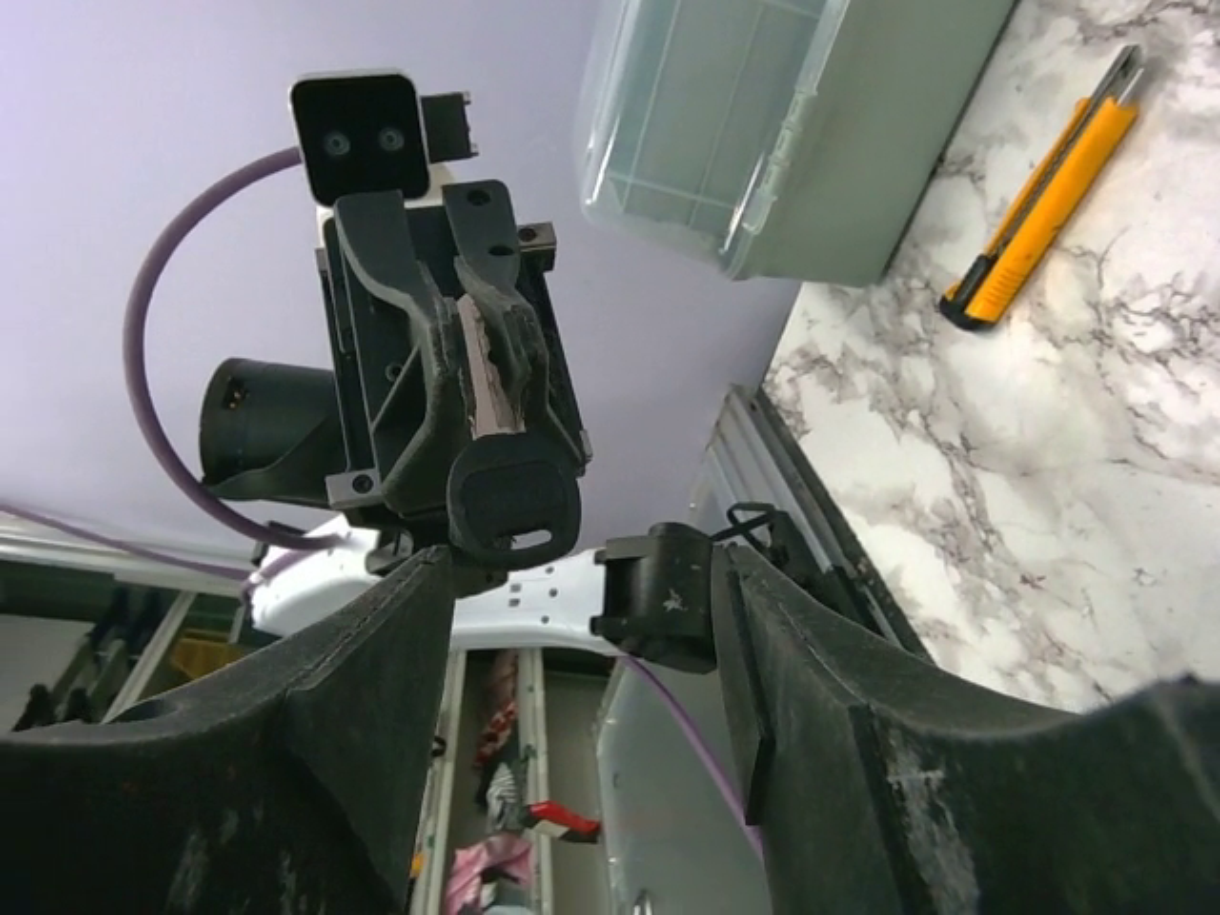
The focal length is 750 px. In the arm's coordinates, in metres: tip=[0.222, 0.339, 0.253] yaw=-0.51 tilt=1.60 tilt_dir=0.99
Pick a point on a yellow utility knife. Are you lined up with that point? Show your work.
Yellow utility knife: at (976, 304)
Where the gripper would land if it went straight down: (586, 560)
Gap right in the picture: about -0.034 m (measured parallel to the ground, though from here the point appears right of the landing spot)
Gap up in the picture: about 0.239 m
Picture right, in the arm's axes = (cos(yaw), sin(yaw)) = (cos(-0.51), sin(-0.51)) = (0.873, -0.488)
Picture up, in the arm's axes = (-sin(yaw), cos(yaw)) = (0.488, 0.873)
Move = gap right * picture right + gap up * picture up = -0.034 * (0.873, -0.488) + 0.239 * (0.488, 0.873) = (0.087, 0.225) m
New position = tip + move = (0.222, 0.339) + (0.087, 0.225) = (0.309, 0.564) m
Length of the move = sqrt(0.087^2 + 0.225^2) = 0.241 m
Lined up (within 0.02 m)? 0.241 >= 0.02, so no
